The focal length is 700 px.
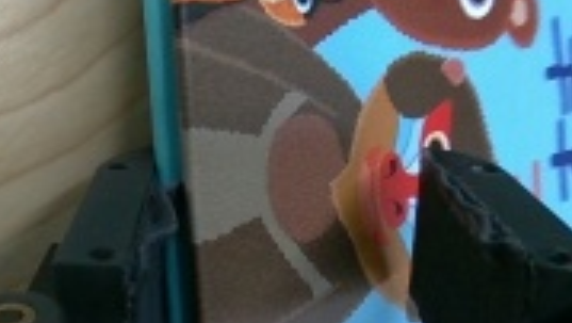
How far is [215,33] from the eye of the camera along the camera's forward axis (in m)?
0.091

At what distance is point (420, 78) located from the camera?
122 mm

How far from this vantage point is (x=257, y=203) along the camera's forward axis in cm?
9.4

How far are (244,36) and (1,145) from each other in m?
0.038

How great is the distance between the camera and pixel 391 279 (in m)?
0.114

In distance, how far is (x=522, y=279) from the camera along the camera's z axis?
75 mm

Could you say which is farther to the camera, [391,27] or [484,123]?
[484,123]

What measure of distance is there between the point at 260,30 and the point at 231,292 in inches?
1.40

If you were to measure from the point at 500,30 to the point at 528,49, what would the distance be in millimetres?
13

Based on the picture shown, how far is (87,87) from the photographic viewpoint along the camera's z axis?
0.106 meters

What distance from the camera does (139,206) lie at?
3.04 inches

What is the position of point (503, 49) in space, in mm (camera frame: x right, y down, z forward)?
(43, -22, 145)

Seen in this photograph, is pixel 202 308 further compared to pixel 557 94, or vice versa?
pixel 557 94

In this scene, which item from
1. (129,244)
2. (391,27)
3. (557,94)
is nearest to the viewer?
(129,244)

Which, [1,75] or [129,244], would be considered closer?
[129,244]

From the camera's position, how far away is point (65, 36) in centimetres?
10.3

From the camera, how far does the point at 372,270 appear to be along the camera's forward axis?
11.0 cm

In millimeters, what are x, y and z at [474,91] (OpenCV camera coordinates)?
(35, -13, 137)

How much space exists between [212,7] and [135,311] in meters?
0.042

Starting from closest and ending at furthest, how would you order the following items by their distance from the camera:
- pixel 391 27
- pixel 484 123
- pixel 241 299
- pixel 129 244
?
pixel 129 244 → pixel 241 299 → pixel 391 27 → pixel 484 123

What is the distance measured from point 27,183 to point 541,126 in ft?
0.362

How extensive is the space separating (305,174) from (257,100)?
1.3 centimetres

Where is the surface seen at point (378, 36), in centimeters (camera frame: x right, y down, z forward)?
(1.4, -2.0, 11.3)
